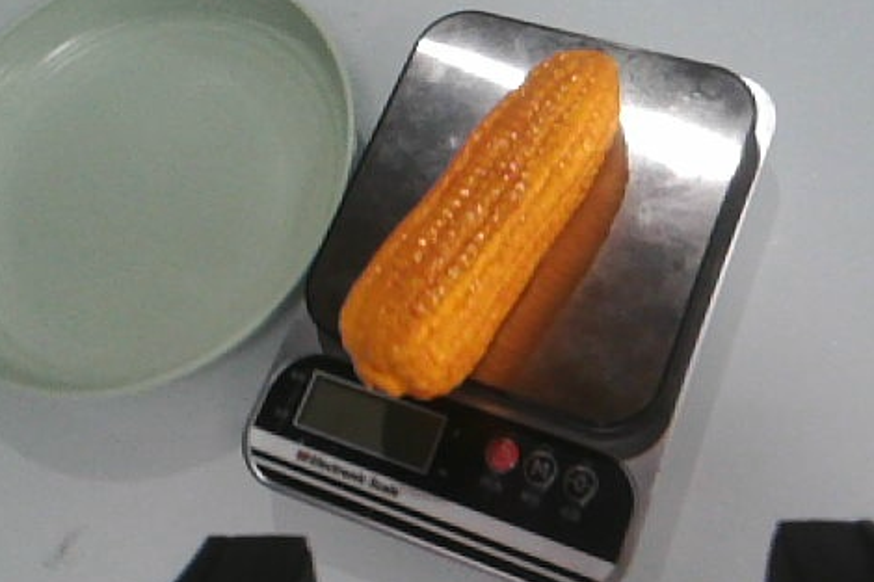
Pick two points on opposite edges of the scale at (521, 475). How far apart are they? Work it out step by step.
True size ≈ 14.1 cm
Edge pixels: (335, 216), (693, 354)
Size in pixels = √((693 - 335)² + (354 - 216)²) = 384 px
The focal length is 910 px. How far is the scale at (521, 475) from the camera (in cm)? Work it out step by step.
Depth = focal length × true size / size in pixels = 910 × 14.1 / 384 = 33.4 cm
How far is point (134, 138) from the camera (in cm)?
40.9
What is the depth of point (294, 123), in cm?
39.5
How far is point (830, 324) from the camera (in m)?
0.338
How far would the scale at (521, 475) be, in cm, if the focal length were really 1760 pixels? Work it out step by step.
Depth = focal length × true size / size in pixels = 1760 × 14.1 / 384 = 64.6 cm
